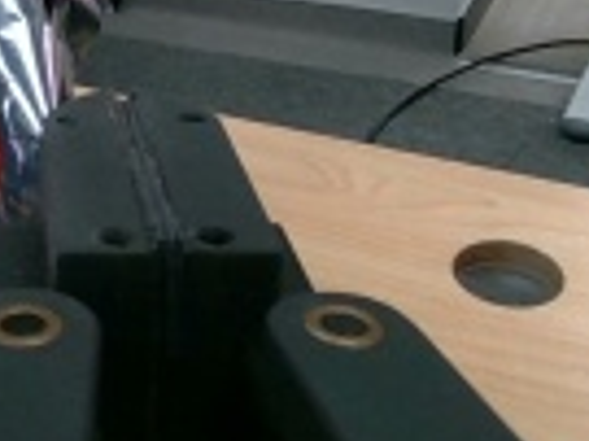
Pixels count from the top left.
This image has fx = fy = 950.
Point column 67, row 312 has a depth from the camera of 7.2 cm.
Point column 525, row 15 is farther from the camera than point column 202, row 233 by 195.6 cm.
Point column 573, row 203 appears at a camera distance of 55.1 cm.
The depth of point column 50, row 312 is 7.2 cm.
